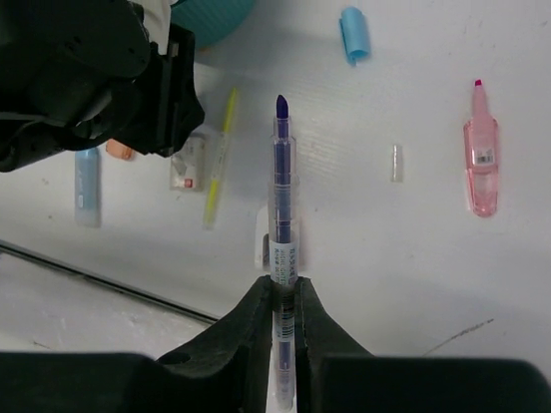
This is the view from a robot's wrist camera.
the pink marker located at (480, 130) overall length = 0.119 m
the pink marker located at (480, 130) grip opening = 0.027 m
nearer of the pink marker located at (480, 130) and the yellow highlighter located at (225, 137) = The pink marker
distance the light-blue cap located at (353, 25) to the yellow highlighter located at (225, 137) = 0.158 m
